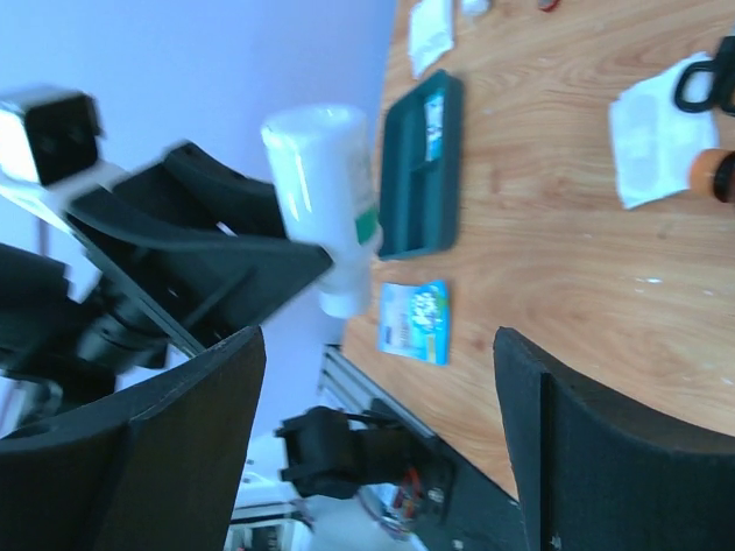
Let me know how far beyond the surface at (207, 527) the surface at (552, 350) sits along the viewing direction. 30.3 cm.
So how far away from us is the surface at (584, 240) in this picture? 39.3 cm.
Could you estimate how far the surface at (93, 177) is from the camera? 27.4 cm.
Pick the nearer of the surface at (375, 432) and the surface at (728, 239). The surface at (728, 239).
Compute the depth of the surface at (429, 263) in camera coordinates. 60.3 cm.
